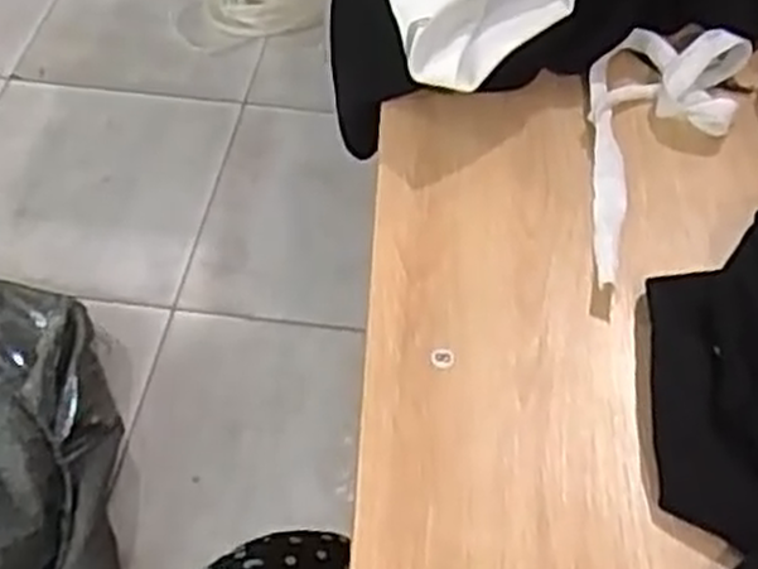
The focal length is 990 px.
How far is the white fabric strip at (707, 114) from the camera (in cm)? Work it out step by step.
Edge pixels: (614, 49), (614, 284)
True span ≈ 14.3 cm
Span in the image = 284 − 49 = 235 px
Depth = focal length × true span ÷ span in the image = 990 × 14.3 ÷ 235 = 60.2 cm
